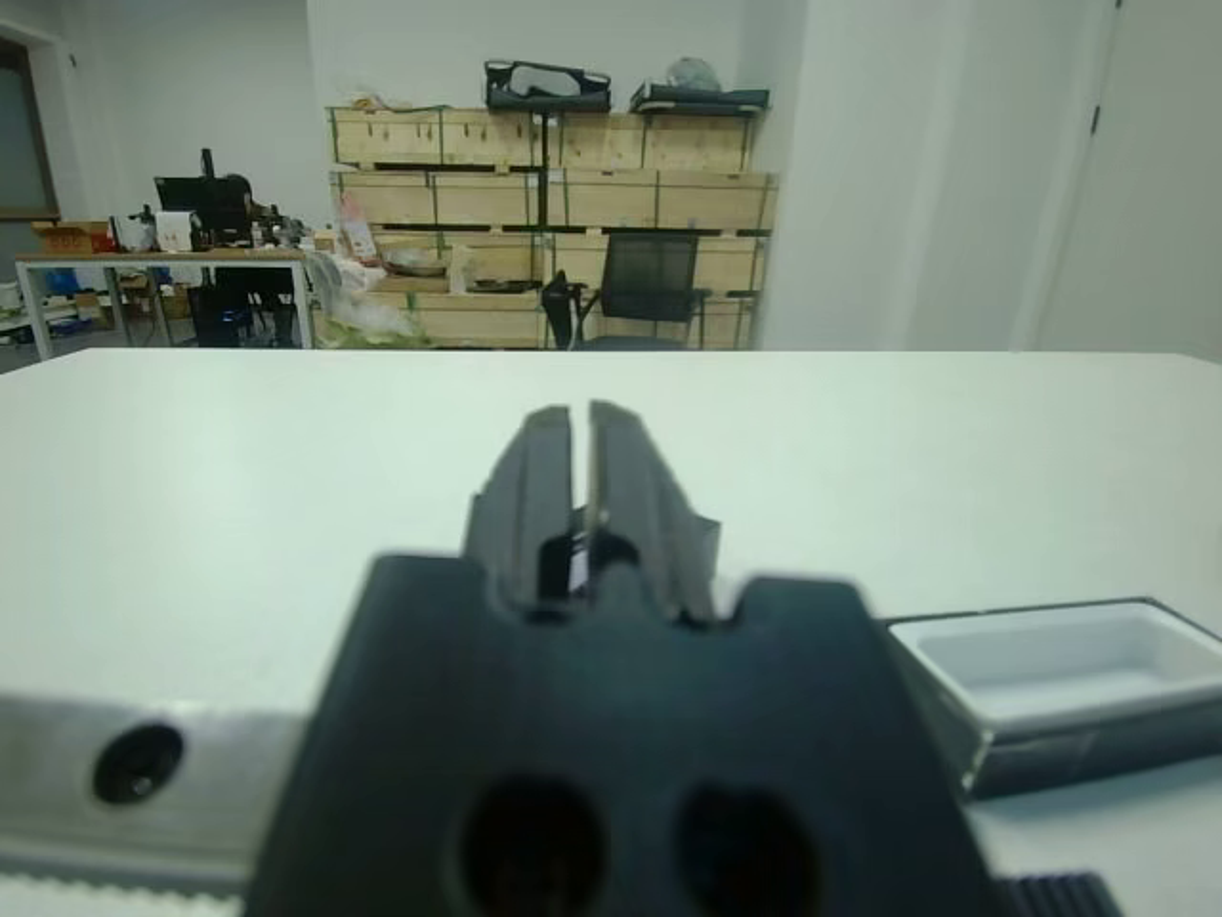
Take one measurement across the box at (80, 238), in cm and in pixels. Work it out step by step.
Actual span ≈ 32.7 cm
Endpoints: (41, 238), (109, 238)
Span in pixels = 109 - 41 = 68 px
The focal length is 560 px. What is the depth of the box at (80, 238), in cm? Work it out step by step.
Depth = focal length × actual span / span in pixels = 560 × 32.7 / 68 = 269.3 cm
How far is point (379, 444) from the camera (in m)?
0.388
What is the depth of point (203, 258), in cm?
249.4
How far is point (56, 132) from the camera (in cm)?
314.9
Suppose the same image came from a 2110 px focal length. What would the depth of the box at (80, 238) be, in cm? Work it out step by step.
Depth = focal length × actual span / span in pixels = 2110 × 32.7 / 68 = 1014.7 cm
